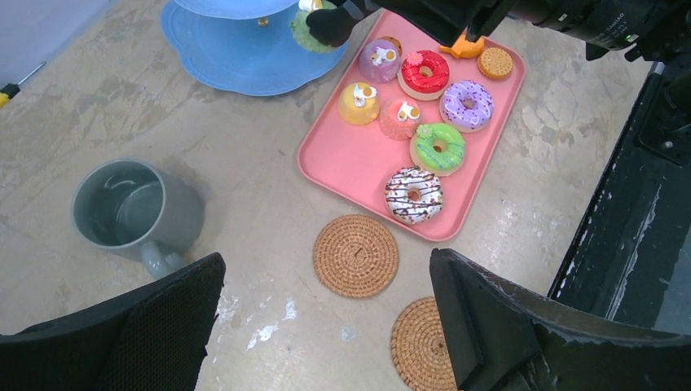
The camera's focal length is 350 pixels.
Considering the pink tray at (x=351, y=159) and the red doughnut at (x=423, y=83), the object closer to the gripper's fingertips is the pink tray.
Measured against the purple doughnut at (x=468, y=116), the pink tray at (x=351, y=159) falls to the left in the image.
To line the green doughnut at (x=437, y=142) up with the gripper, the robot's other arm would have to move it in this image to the left.
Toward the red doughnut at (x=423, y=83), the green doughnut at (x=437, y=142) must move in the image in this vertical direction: up.
